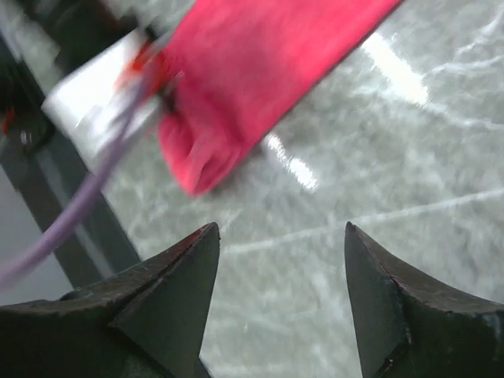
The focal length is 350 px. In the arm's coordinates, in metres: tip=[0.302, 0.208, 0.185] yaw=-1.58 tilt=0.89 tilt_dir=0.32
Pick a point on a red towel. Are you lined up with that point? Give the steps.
Red towel: at (259, 38)
Spot straight below the gripper: (362, 200)
Error right in the picture ~ -0.096 m
Error up in the picture ~ 0.151 m
Picture right, in the arm's axes = (cos(yaw), sin(yaw)) = (cos(-1.58), sin(-1.58)) = (-0.009, -1.000)
Picture up, in the arm's axes = (-sin(yaw), cos(yaw)) = (1.000, -0.009)
Move = error right * picture right + error up * picture up = -0.096 * (-0.009, -1.000) + 0.151 * (1.000, -0.009) = (0.152, 0.095) m
Goal = tip + move = (0.302, 0.208) + (0.152, 0.095) = (0.454, 0.303) m
Distance to move = sqrt(0.152**2 + 0.095**2) = 0.179 m
Lined up (within 0.02 m)? 0.179 >= 0.02, so no
